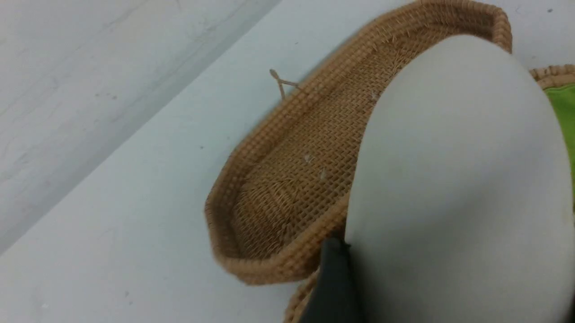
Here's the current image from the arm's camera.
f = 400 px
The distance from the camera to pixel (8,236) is 55 cm.
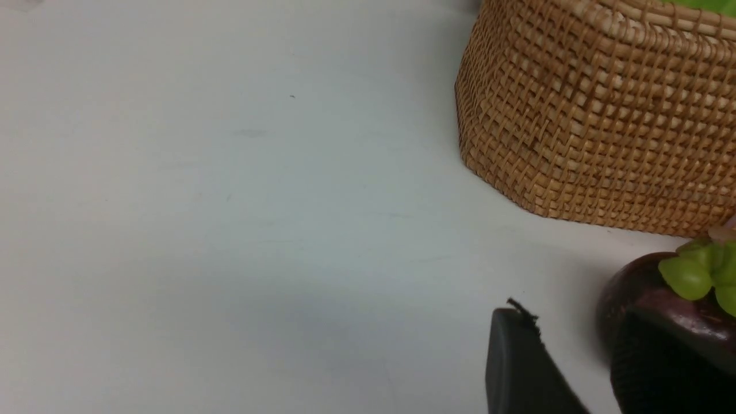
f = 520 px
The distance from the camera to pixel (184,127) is 31 cm.
